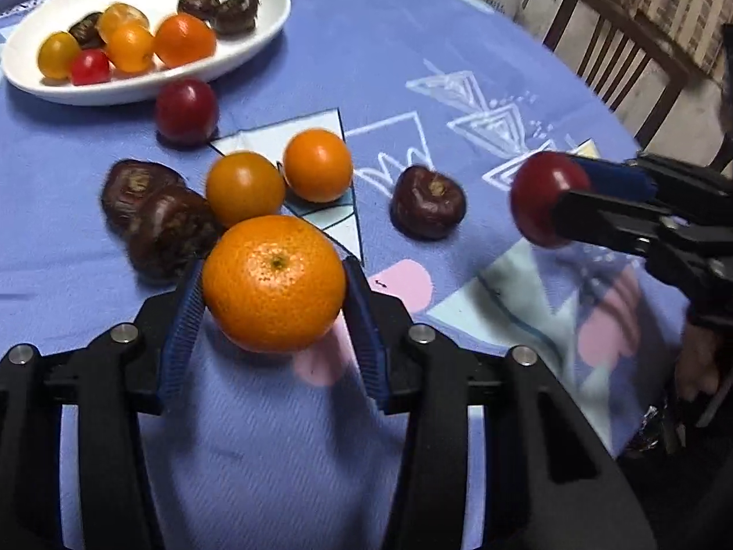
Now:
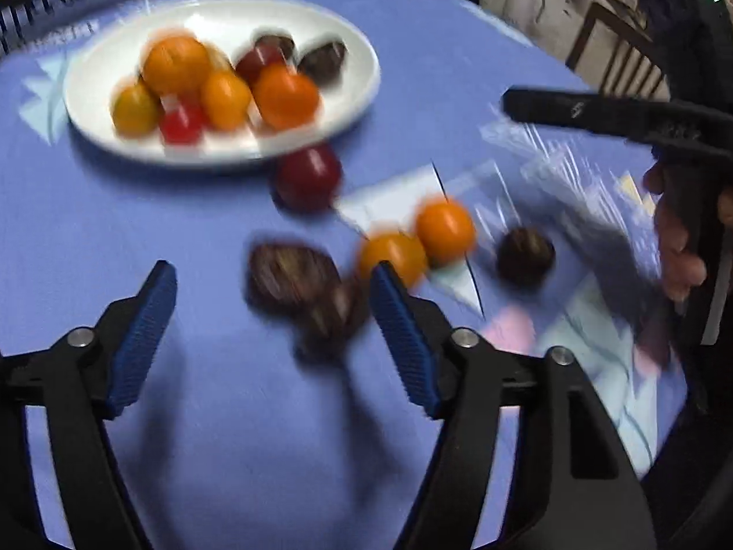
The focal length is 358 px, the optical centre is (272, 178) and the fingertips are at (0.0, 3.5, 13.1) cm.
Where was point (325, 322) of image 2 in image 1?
[138, 229]
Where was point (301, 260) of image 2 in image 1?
[147, 178]
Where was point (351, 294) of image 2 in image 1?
[178, 207]
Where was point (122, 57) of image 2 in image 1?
[63, 18]
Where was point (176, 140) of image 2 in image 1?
[83, 81]
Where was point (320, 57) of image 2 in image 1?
[231, 8]
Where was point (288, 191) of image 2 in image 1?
[162, 120]
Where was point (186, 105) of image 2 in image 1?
[96, 52]
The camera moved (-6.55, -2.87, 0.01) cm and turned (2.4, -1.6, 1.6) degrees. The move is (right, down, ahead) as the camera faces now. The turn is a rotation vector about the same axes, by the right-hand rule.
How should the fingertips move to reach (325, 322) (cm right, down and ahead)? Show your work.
In image 1: (138, 229)
Lens distortion: small
Without the rotation = (138, 229) rotated by (-2.4, 1.6, -1.6) degrees = (150, 247)
Disparity in x = 150 - 325 = -175 px
Pixels from centre = 150 - 272 = -122 px
Depth = (focal length * move right - pixels from centre * move ahead) / disparity = (358 * (-6.55) - (-122) * 0.01) / (-175) = (-2344.9 - (-1.22)) / (-175) = -2343.68 / (-175) = 13.4 cm
Right of the camera ~ 2.1 cm
Down from the camera ~ 5.8 cm
Offset = (right, down, depth) - fingertips = (2.1, 5.8, 13.4) - (0.0, 3.5, 13.1) = (2.1, 2.3, 0.3) cm
Between the fingers? no
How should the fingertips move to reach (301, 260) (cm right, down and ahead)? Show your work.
In image 1: (147, 178)
Lens distortion: small
Without the rotation = (147, 178) rotated by (-2.4, 1.6, -1.6) degrees = (158, 196)
Disparity in x = 158 - 301 = -143 px
Pixels from centre = 158 - 272 = -114 px
Depth = (focal length * move right - pixels from centre * move ahead) / disparity = (358 * (-6.55) - (-114) * 0.01) / (-143) = (-2344.9 - (-1.14)) / (-143) = -2343.76 / (-143) = 16.4 cm
Right of the camera = (x - centre x) * depth / focal length = (301 - 272) * 16.4 / 358 = 1.3 cm
Down from the camera = (y - centre y) * depth / focal length = (260 - 178) * 16.4 / 358 = 3.8 cm
Offset = (right, down, depth) - fingertips = (1.3, 3.8, 16.4) - (0.0, 3.5, 13.1) = (1.3, 0.3, 3.3) cm
Between the fingers? no
